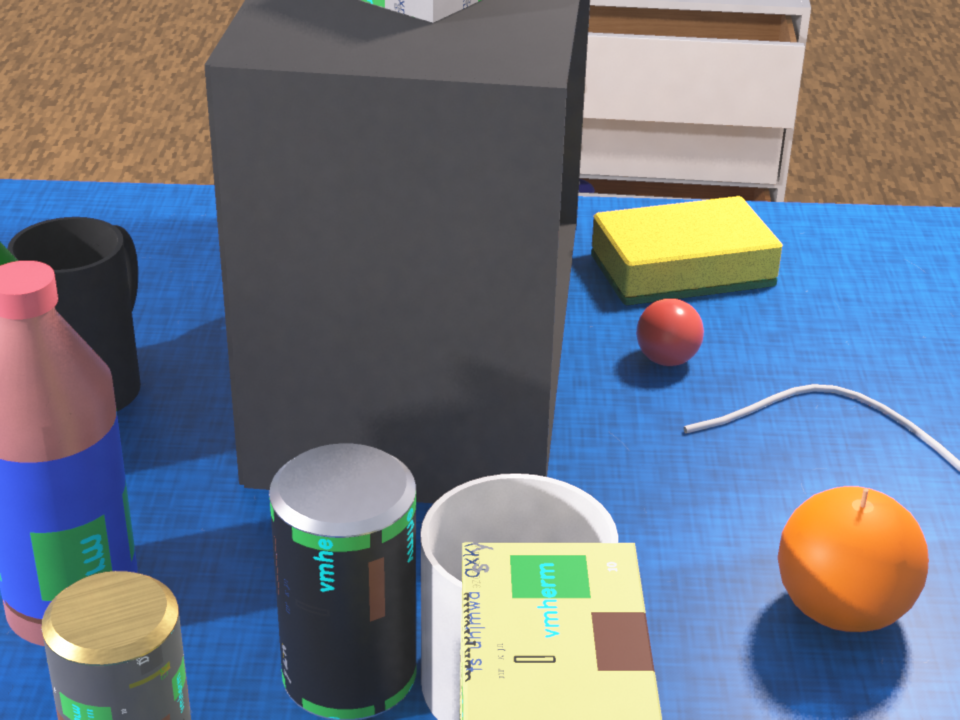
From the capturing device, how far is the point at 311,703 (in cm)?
75.3

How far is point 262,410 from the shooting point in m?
0.87

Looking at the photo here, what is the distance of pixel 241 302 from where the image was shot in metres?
0.84

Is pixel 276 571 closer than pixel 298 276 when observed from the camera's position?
Yes

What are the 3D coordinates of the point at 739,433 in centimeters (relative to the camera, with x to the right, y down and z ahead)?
(15.7, 4.4, 95.9)

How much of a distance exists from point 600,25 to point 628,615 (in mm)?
1907

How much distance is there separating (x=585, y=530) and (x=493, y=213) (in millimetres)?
163

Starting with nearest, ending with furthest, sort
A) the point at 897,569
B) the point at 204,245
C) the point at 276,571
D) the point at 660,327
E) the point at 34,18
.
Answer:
the point at 276,571 < the point at 897,569 < the point at 660,327 < the point at 204,245 < the point at 34,18

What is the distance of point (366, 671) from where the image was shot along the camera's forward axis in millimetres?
739

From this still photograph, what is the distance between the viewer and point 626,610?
0.57 metres

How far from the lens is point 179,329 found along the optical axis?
104.3 centimetres

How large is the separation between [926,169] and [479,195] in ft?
9.09

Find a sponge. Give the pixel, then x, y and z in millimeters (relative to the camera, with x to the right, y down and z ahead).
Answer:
(685,250), at (139, -74, 1075)

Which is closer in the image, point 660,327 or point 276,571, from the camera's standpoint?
point 276,571

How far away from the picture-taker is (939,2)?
13.724 feet

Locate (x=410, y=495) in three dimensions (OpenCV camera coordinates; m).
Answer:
(-0.031, 0.061, 0.713)

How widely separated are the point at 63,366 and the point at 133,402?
0.25m

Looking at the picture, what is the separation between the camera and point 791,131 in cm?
233.8

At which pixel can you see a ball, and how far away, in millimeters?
(670,332), 991 millimeters
